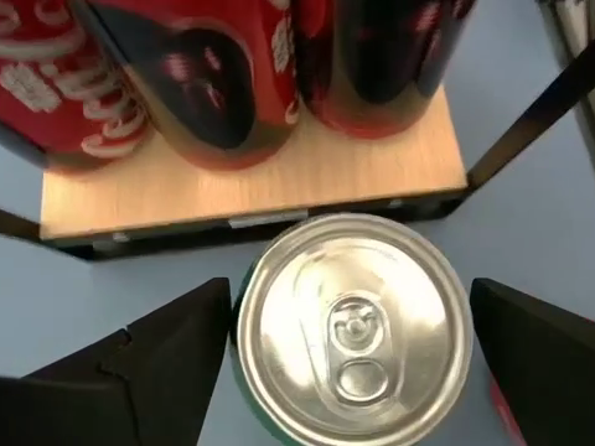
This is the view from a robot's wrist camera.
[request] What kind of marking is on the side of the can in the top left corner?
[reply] White curvy lettering
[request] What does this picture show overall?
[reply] A can with a pull tab sits between two dark gripper fingers, in front of a raised board holding several red cans.
[request] In this photo, does the shelf near column 249, row 186 lie less than 8 cm from the point the shot was taken from? Write 1 for yes and 0 for no.
[reply] 0
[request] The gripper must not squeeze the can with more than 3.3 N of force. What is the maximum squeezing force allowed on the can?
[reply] 3.3 N
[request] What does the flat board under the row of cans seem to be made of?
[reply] It seems to be made of light-coloured wood.
[request] I'm checking: the black rail near column 570, row 92 further than 20 cm from the camera? Write 1 for yes and 0 for no.
[reply] 0
